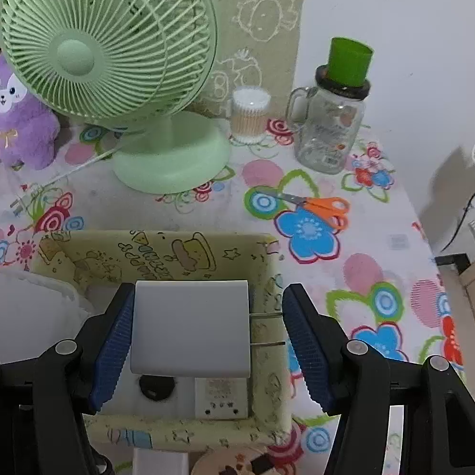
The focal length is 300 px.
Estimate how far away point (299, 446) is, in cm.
19.8
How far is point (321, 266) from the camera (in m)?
0.314
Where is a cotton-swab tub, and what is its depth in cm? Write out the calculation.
Position in the image: (251, 114)
Edges: (229, 113), (268, 116)
Size in pixels = √((268 - 229)² + (116 - 113)²) = 39 px
Physical size ≈ 5.7 cm
Depth = focal length · physical size / size in pixels = 300 · 5.7 / 39 = 43.8 cm
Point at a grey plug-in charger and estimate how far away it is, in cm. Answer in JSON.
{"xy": [190, 323], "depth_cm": 10.5}
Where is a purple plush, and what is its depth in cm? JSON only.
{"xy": [20, 126], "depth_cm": 36.7}
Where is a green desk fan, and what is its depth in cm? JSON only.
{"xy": [108, 60], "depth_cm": 19.7}
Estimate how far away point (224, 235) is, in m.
0.225
